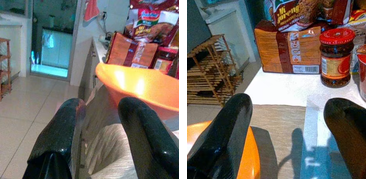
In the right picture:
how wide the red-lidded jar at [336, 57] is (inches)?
approx. 2.0 in

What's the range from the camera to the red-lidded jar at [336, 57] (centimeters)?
approx. 28.3 cm

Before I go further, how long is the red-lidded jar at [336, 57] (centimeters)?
approx. 11.1 cm

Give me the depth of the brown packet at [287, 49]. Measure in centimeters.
approx. 35.7 cm

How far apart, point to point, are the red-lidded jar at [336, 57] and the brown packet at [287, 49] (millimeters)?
approx. 116 mm

